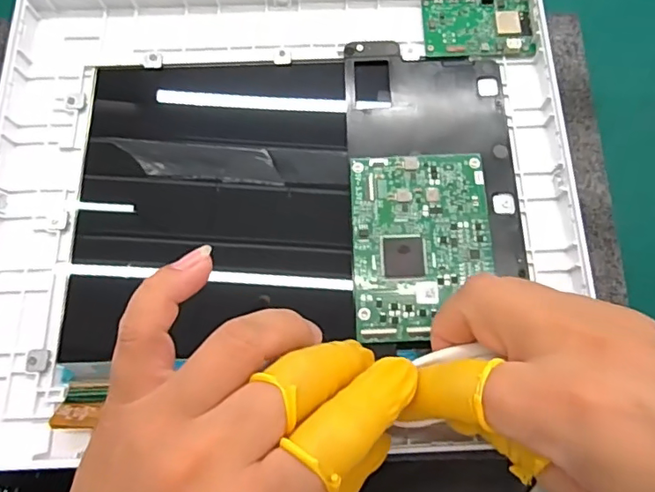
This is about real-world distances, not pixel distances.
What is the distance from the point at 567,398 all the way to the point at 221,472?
0.109m

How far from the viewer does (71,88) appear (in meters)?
0.301

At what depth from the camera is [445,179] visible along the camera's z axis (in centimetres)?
27.0

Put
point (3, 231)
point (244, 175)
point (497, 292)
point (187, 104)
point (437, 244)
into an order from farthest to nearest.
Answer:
point (244, 175)
point (187, 104)
point (3, 231)
point (437, 244)
point (497, 292)

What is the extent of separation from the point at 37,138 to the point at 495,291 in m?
0.257

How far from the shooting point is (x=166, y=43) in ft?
1.000

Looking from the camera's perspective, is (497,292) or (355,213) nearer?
(497,292)

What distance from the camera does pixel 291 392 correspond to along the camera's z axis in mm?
177

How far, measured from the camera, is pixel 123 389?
0.190 m

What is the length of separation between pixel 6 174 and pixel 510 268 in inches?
10.64

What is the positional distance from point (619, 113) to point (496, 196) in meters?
0.106

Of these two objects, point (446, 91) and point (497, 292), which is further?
point (446, 91)

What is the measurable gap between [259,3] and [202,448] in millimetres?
249

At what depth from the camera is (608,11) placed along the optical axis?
31.7 cm

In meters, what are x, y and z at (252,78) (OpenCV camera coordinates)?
(-0.141, -0.326, 0.984)

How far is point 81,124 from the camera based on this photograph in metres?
0.298

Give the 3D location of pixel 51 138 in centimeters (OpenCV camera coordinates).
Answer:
(-15.2, -6.2, 29.7)

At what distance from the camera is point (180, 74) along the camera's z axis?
937 mm

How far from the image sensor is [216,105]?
3.257ft

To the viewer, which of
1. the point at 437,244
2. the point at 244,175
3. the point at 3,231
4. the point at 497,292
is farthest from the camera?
the point at 244,175

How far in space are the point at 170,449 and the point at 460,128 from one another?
209mm

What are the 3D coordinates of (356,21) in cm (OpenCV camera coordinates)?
(1.8, -13.6, 30.3)

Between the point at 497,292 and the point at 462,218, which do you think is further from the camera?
the point at 462,218
